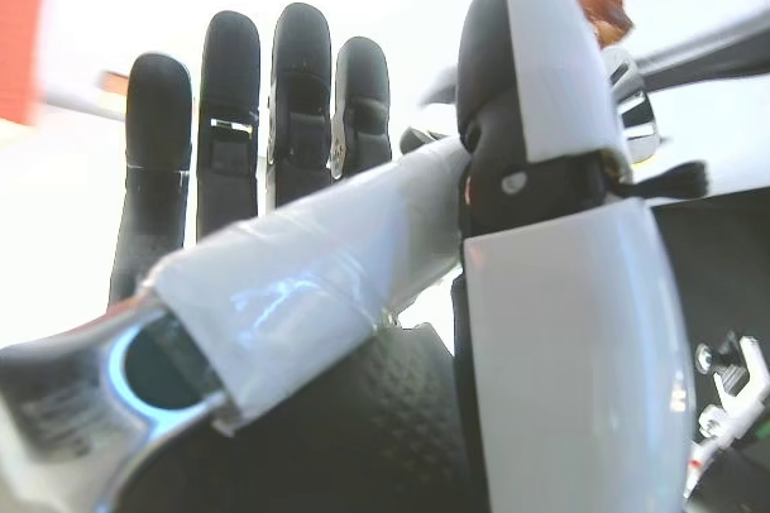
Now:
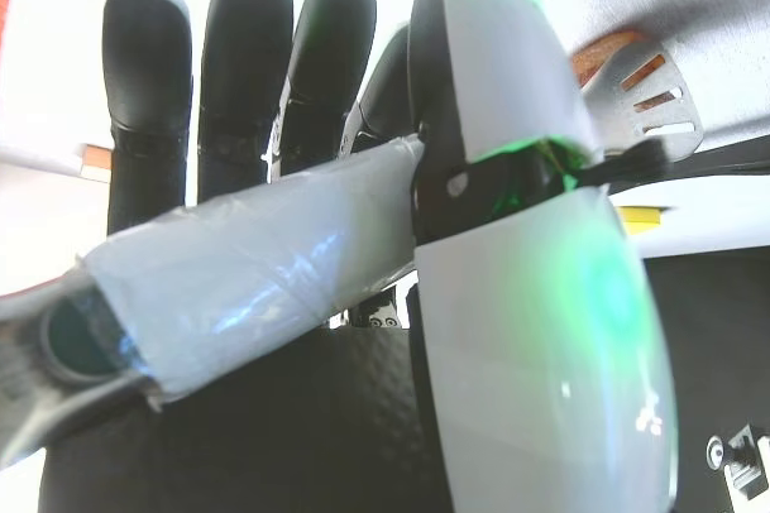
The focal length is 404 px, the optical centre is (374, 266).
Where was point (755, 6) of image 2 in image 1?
out of view
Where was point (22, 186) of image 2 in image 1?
[41, 122]
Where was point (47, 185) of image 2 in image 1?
[65, 121]
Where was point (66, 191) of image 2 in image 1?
[83, 128]
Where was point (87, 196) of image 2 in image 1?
[103, 134]
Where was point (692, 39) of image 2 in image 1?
out of view
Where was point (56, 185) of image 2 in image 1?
[73, 122]
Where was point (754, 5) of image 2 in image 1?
out of view
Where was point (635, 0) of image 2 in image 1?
out of view
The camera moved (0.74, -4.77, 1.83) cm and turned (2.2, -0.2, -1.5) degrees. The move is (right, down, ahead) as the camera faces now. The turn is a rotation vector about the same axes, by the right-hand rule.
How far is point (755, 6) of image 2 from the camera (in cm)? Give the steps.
In image 1: out of view, so can't triangulate
Depth ≈ 13.6 cm
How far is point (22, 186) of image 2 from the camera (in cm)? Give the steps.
In image 1: (41, 122)
Lens distortion: too large to triangulate
Depth ≈ 28.7 cm
